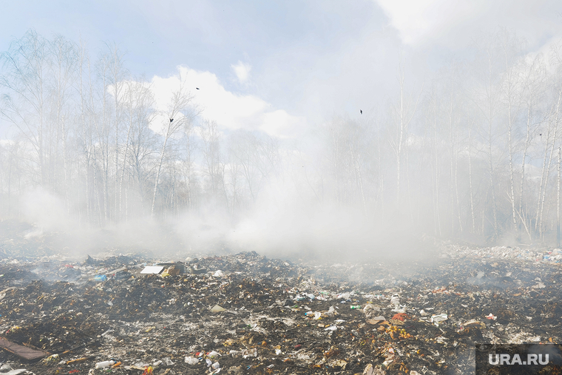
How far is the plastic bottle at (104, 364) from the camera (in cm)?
311.1
